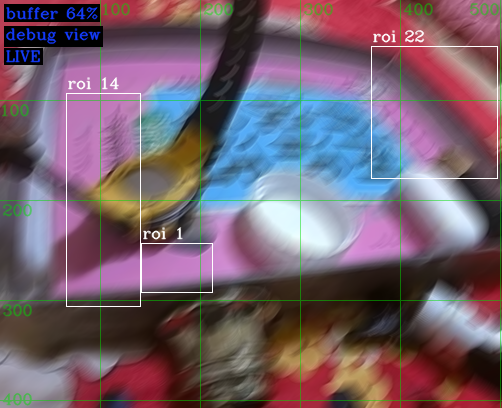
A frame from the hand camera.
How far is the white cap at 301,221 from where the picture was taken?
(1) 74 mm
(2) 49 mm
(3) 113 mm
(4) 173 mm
4
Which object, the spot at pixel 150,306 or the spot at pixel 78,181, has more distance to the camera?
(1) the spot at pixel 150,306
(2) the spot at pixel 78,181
2
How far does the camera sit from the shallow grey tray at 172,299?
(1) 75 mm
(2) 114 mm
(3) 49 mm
2
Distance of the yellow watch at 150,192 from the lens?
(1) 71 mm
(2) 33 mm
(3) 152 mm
3
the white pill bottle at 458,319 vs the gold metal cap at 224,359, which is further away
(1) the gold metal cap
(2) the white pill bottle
2
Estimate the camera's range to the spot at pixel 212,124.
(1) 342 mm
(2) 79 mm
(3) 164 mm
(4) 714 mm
3
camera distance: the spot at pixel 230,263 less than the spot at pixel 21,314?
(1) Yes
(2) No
2
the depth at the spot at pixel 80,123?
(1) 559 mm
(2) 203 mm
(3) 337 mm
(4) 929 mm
2
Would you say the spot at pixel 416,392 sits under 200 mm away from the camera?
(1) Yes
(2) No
1
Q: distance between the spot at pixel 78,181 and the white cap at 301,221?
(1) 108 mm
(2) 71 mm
1
